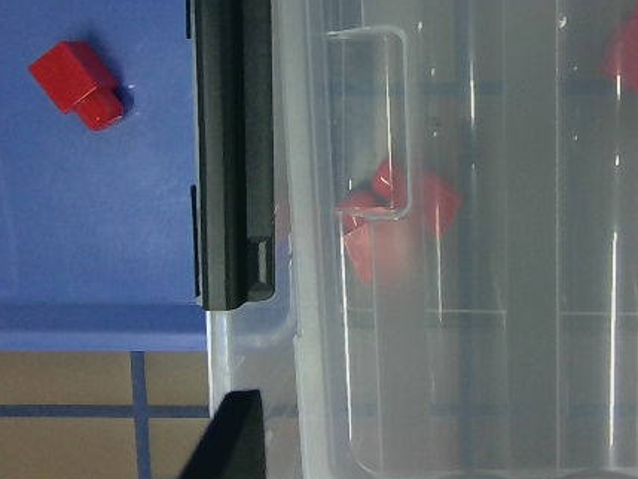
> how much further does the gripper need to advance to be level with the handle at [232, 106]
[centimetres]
Still 14.9 cm.
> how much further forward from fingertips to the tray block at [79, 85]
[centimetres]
I'd say 29.1 cm.
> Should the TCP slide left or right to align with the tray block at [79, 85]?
Easy: left.
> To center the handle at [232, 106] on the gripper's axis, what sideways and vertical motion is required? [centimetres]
You'd move 9.4 cm left and 6.2 cm up.
